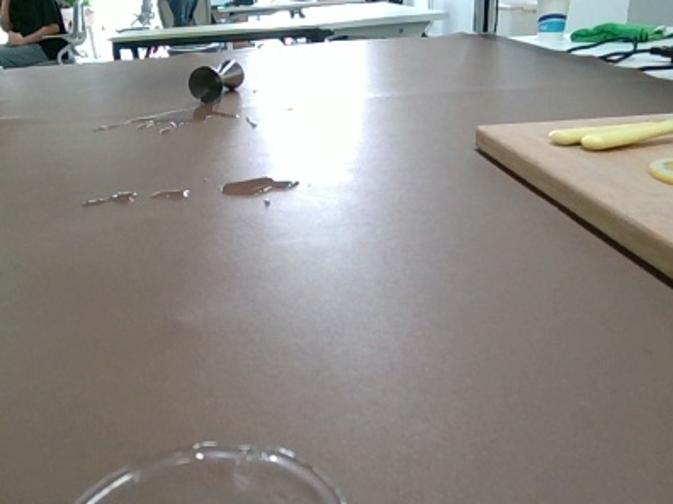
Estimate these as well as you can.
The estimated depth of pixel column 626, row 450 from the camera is 0.204 m.
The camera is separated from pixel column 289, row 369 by 0.256 m.
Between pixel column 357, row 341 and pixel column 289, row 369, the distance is 0.034 m.
